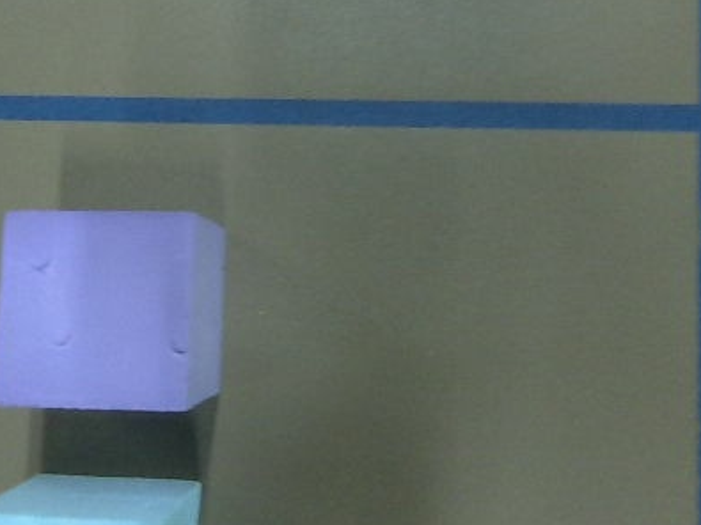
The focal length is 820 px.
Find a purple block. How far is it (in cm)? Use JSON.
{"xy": [109, 295], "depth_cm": 24.9}
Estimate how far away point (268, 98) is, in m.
0.315
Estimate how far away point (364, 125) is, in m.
0.310
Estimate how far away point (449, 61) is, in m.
0.310
